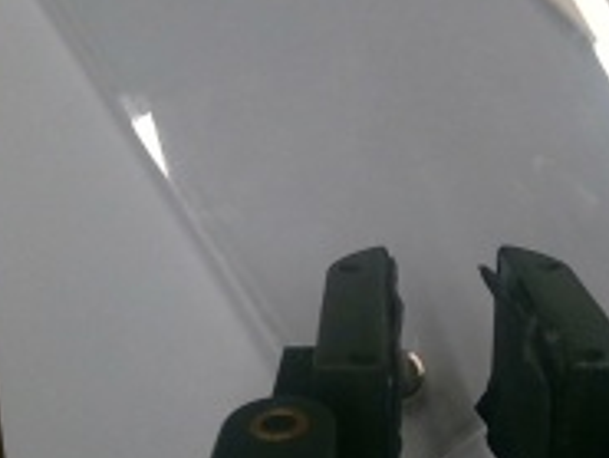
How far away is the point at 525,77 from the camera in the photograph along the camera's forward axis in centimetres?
17.1

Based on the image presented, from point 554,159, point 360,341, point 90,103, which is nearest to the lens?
point 360,341

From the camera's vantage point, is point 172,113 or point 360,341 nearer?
point 360,341

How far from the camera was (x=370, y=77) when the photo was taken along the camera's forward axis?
0.18m

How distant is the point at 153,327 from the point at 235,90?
6.4cm

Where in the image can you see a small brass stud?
(416, 367)

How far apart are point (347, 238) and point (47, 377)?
0.247 ft

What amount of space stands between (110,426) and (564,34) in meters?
0.14

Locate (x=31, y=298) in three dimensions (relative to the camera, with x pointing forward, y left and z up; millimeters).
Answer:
(175, 63, -16)

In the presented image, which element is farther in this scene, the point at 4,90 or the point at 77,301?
the point at 4,90

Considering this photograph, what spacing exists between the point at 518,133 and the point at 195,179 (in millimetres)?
80

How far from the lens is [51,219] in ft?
0.59

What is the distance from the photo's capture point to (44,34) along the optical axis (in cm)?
19.9

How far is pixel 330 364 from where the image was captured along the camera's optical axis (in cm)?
7.5

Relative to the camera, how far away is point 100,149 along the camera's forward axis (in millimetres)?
184

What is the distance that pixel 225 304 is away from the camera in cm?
16.6

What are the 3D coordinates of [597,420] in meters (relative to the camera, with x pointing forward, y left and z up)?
(0.070, -0.030, -0.020)

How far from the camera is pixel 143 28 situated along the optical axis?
7.74 inches
